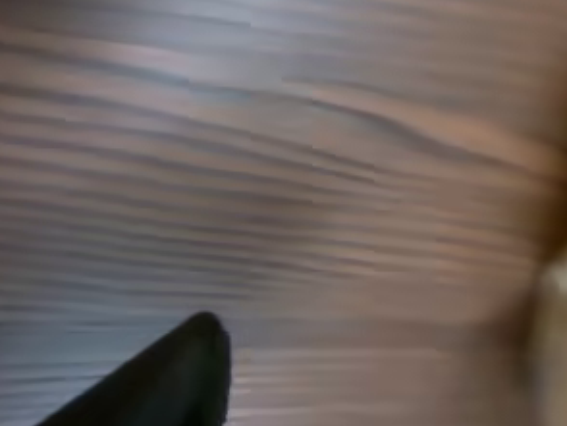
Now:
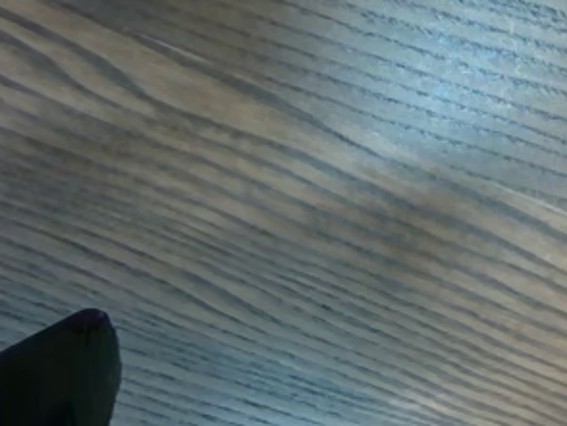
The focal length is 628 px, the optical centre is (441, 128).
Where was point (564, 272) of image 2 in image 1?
[219, 128]
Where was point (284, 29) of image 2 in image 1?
out of view
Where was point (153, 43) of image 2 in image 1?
out of view
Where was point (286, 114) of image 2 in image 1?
out of view
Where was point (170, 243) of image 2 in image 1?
out of view
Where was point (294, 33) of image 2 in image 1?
out of view
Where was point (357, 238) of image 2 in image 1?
out of view
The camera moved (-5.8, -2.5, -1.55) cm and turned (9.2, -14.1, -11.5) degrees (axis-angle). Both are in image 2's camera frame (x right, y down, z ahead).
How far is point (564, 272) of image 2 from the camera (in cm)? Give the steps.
Match in image 1: (219, 128)
Lens distortion: small
Corrected for the turn = (219, 128) rotated by (-9.2, 14.1, 11.5) degrees = (375, 199)
Shift in x = 375 − 564 = -189 px
Pixels from centre = 375 − 441 = -66 px
Depth = (focal length × move right − pixels from centre × move ahead) ÷ shift = (628 × (-5.8) − (-66) × (-1.55)) ÷ (-189) = (-3642.4 − 102.3) ÷ (-189) = -3744.7 ÷ (-189) = 19.8 cm
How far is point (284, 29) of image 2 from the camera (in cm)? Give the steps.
Match in image 1: out of view, so can't triangulate
Estimated depth ≈ 17.4 cm
